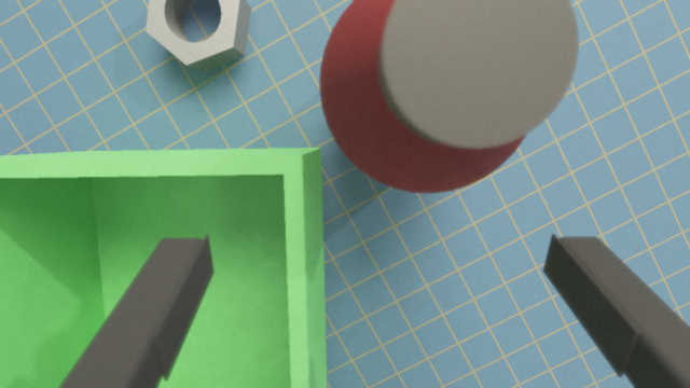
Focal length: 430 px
Give me the depth of the nut seen at (x=208, y=51). (in cm) Leave out the unit. 18.7
Going by depth from the camera, is the bottle seen at (x=443, y=84) the nearer one relative to the bin seen at (x=119, y=225)? Reply YES or NO. YES
Which of these two is further from the camera: the point at (x=136, y=221), the point at (x=302, y=243)? point at (x=136, y=221)
which of the point at (x=47, y=314) and the point at (x=363, y=330) does the camera see from farther away point at (x=363, y=330)
Quick one: depth of the point at (x=493, y=234) (cm)? Leave out the unit. 21.6
How far is it from the point at (x=47, y=314) over to the nut seen at (x=208, y=51) (cm)? Leave out the unit. 13.1
In this picture, how far from the camera is the point at (x=23, y=174) (cm)? Leave out the unit. 13.6
Guess how far the point at (x=643, y=227) is from the lens. (in cm) Leave out the unit. 21.4
